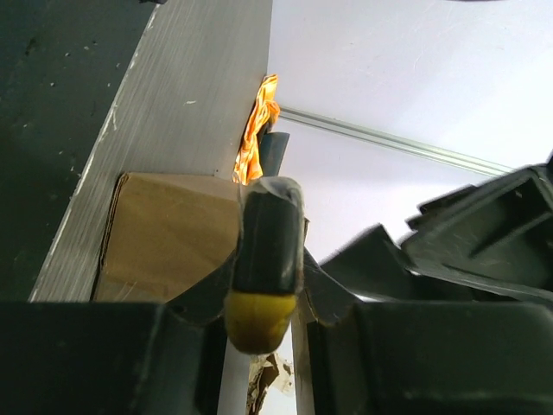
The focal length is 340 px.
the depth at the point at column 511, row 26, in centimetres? 56.6
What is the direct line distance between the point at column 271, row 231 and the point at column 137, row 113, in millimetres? 151
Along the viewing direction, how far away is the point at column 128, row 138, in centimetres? 18.3
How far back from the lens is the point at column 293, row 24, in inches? 26.2
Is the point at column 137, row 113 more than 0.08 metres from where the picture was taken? yes
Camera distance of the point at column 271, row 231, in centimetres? 7.0
